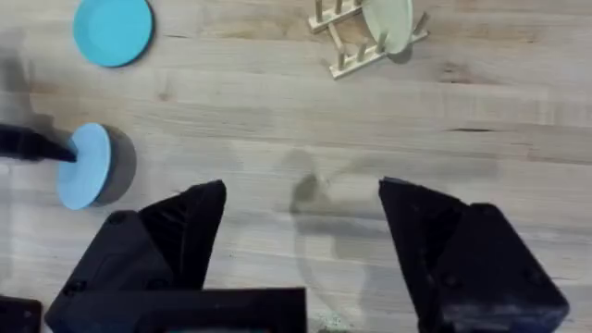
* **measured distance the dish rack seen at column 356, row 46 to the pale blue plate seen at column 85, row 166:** 397mm
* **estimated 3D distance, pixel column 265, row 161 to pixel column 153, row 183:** 156mm
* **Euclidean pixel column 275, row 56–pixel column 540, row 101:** 336mm
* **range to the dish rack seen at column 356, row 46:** 437mm
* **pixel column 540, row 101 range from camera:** 414mm
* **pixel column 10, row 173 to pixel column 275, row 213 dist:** 384mm
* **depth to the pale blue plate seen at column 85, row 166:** 459mm
